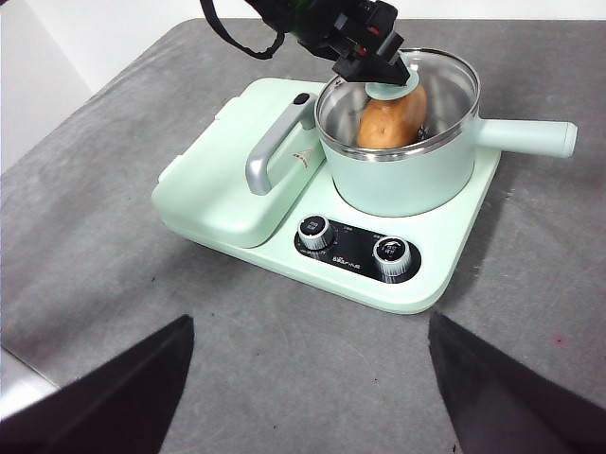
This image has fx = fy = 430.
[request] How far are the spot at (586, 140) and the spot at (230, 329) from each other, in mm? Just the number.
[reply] 463
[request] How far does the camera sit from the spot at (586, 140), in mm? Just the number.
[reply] 501
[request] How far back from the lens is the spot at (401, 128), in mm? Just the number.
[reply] 410
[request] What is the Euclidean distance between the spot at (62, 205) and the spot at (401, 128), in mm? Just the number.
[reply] 566
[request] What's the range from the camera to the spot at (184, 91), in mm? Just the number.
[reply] 823
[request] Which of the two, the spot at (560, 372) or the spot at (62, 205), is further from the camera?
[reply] spot at (62, 205)
